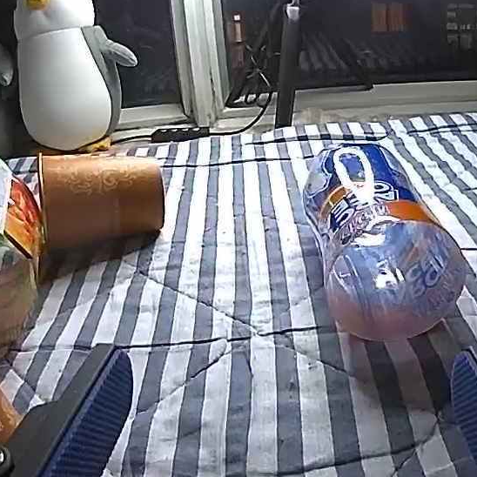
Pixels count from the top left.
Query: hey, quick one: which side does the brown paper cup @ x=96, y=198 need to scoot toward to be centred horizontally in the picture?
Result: right
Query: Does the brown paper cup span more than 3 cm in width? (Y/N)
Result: Y
